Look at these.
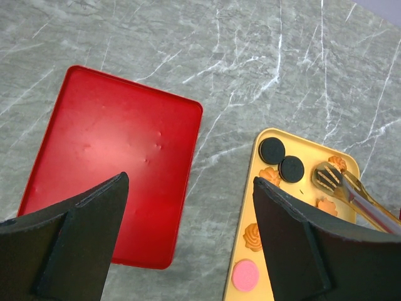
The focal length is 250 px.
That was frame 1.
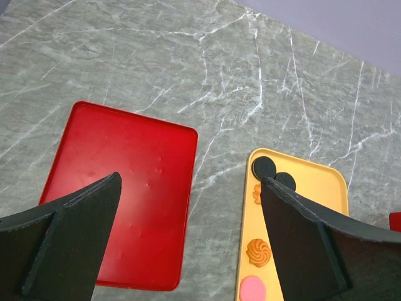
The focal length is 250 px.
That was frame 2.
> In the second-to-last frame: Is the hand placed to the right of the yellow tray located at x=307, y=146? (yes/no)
no
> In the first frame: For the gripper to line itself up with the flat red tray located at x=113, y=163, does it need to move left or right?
left
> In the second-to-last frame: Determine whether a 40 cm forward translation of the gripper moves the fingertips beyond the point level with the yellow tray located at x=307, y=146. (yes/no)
yes
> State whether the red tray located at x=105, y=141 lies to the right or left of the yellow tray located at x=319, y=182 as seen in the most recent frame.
left
